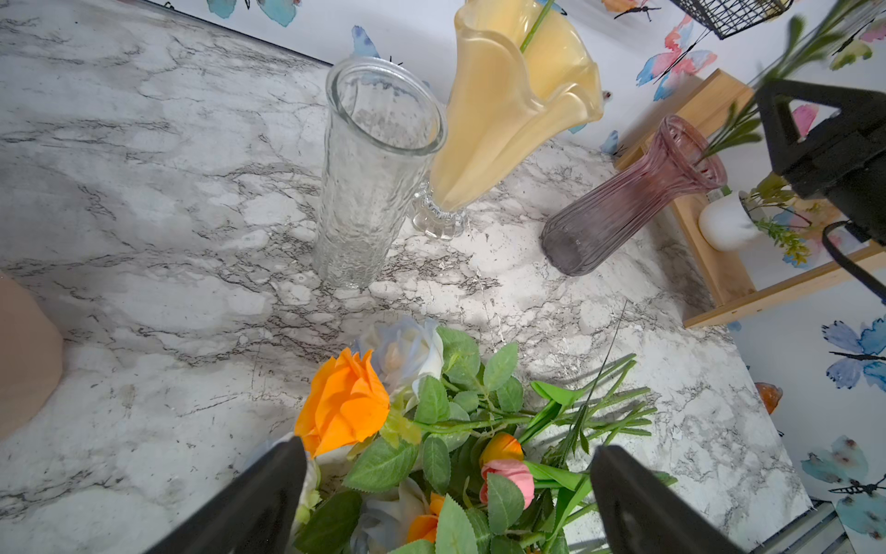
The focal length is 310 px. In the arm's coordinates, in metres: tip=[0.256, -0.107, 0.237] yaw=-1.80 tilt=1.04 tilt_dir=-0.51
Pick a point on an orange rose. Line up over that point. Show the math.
Orange rose: pixel (346, 408)
Going straight down, the gripper lands at: (359, 464)
Error right in the picture ≈ -0.017 m
Error up in the picture ≈ 0.028 m
Picture right, in the arm's axes = (cos(yaw), sin(yaw)) = (cos(-1.80), sin(-1.80)) = (-0.227, -0.974)
Picture up, in the arm's axes = (-sin(yaw), cos(yaw)) = (0.974, -0.227)
Move = error right × picture right + error up × picture up = -0.017 × (-0.227, -0.974) + 0.028 × (0.974, -0.227) = (0.031, 0.010) m
Target = tip + move = (0.256, -0.107) + (0.031, 0.010) = (0.287, -0.097) m
Length of the move = √(0.031² + 0.010²) = 0.033 m
Already lined up (within 0.02 m)? 0.033 ≥ 0.02, so no
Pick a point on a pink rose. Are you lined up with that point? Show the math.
Pink rose: pixel (509, 468)
Going straight down, the gripper lands at: (359, 464)
Error right in the picture ≈ 0.119 m
Error up in the picture ≈ -0.003 m
Picture right, in the arm's axes = (cos(yaw), sin(yaw)) = (cos(-1.80), sin(-1.80)) = (-0.227, -0.974)
Picture up, in the arm's axes = (-sin(yaw), cos(yaw)) = (0.974, -0.227)
Move = error right × picture right + error up × picture up = 0.119 × (-0.227, -0.974) + (-0.003) × (0.974, -0.227) = (-0.030, -0.115) m
Target = tip + move = (0.256, -0.107) + (-0.030, -0.115) = (0.226, -0.222) m
Length of the move = √((-0.030)² + (-0.115)²) = 0.119 m
Lined up (within 0.02 m)? 0.119 ≥ 0.02, so no
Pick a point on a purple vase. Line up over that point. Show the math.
Purple vase: pixel (601, 220)
Going straight down, the gripper lands at: (359, 464)
Error right in the picture ≈ 0.268 m
Error up in the picture ≈ 0.257 m
Picture right, in the arm's axes = (cos(yaw), sin(yaw)) = (cos(-1.80), sin(-1.80)) = (-0.227, -0.974)
Picture up, in the arm's axes = (-sin(yaw), cos(yaw)) = (0.974, -0.227)
Move = error right × picture right + error up × picture up = 0.268 × (-0.227, -0.974) + 0.257 × (0.974, -0.227) = (0.189, -0.319) m
Target = tip + move = (0.256, -0.107) + (0.189, -0.319) = (0.445, -0.426) m
Length of the move = √(0.189² + (-0.319)²) = 0.371 m
Already lined up (within 0.02 m)? 0.371 ≥ 0.02, so no
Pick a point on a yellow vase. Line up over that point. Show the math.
Yellow vase: pixel (521, 95)
Going straight down, the gripper lands at: (359, 464)
Error right in the picture ≈ 0.060 m
Error up in the picture ≈ 0.214 m
Picture right, in the arm's axes = (cos(yaw), sin(yaw)) = (cos(-1.80), sin(-1.80)) = (-0.227, -0.974)
Picture up, in the arm's axes = (-sin(yaw), cos(yaw)) = (0.974, -0.227)
Move = error right × picture right + error up × picture up = 0.060 × (-0.227, -0.974) + 0.214 × (0.974, -0.227) = (0.195, -0.107) m
Target = tip + move = (0.256, -0.107) + (0.195, -0.107) = (0.451, -0.214) m
Length of the move = √(0.195² + (-0.107)²) = 0.222 m
Already lined up (within 0.02 m)? 0.222 ≥ 0.02, so no
